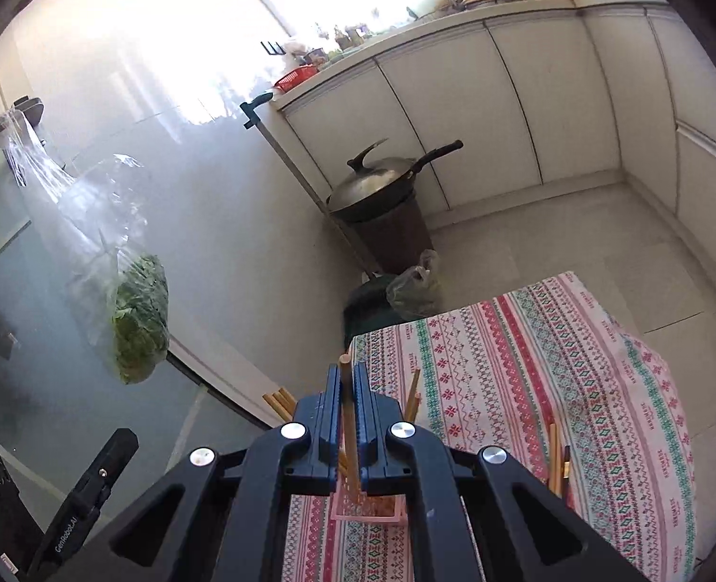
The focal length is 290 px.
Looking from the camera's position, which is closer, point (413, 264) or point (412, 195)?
point (412, 195)

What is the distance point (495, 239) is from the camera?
983mm

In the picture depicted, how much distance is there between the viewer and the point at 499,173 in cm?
94.2

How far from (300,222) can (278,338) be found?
392mm

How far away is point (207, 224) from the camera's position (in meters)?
0.574

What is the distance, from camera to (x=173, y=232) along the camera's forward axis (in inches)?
19.34

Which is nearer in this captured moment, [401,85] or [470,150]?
[401,85]

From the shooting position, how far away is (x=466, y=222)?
1.127 meters

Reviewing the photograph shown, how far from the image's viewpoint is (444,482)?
0.056m

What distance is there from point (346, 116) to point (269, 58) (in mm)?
539

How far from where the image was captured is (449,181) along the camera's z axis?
101.3 centimetres

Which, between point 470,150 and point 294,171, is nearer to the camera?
point 294,171

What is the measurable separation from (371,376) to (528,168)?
0.955 m

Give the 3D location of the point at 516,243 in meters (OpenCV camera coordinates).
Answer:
(0.557, -0.170, 0.911)

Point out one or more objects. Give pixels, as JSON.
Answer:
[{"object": "basket", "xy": [369, 509]}]

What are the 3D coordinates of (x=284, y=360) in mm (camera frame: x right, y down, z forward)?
(-183, 171, 697)

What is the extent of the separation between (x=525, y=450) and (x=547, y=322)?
197 millimetres

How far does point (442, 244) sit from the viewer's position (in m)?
1.114
